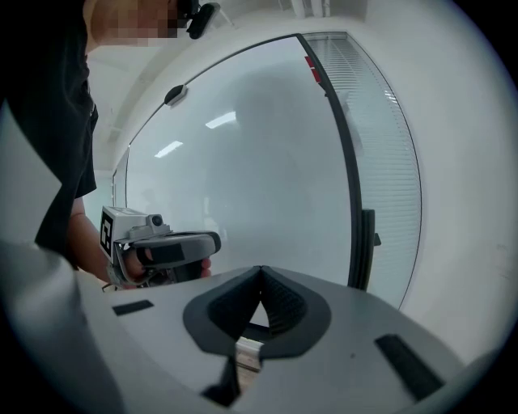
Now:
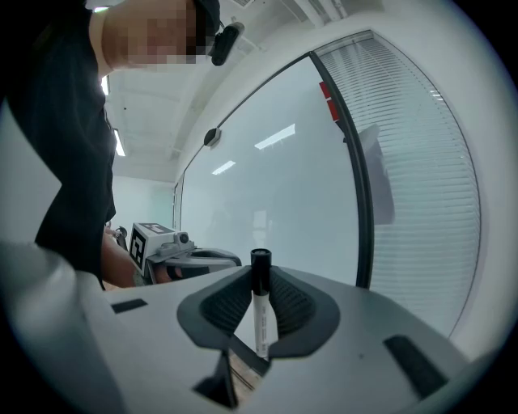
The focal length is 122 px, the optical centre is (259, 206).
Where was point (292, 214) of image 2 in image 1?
[282, 151]
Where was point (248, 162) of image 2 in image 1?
[225, 111]
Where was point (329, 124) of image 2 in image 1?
[312, 84]
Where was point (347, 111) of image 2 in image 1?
[327, 78]
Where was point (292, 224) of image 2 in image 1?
[283, 160]
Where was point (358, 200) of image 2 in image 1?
[339, 134]
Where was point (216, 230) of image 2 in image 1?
[181, 194]
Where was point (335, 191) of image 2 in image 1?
[320, 129]
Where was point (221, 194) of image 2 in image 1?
[187, 150]
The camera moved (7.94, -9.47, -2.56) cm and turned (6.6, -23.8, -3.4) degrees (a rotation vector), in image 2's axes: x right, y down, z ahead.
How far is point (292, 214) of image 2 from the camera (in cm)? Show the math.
In image 1: (282, 151)
Lens distortion: small
Corrected for the turn = (282, 151) rotated by (-6.6, 23.8, 3.4) degrees = (344, 162)
Parallax in x = 344 - 292 = 52 px
Pixels from centre = 344 - 259 = 85 px
Depth = (focal length × move right - pixels from centre × move ahead) / parallax = (122 × 7.94 - 85 × (-2.56)) / 52 = (968.68 - (-217.6)) / 52 = 1186.28 / 52 = 22.8 cm
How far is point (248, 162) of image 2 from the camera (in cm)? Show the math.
In image 1: (225, 111)
Lens distortion: too large to triangulate
Estimated depth ≈ 33.3 cm
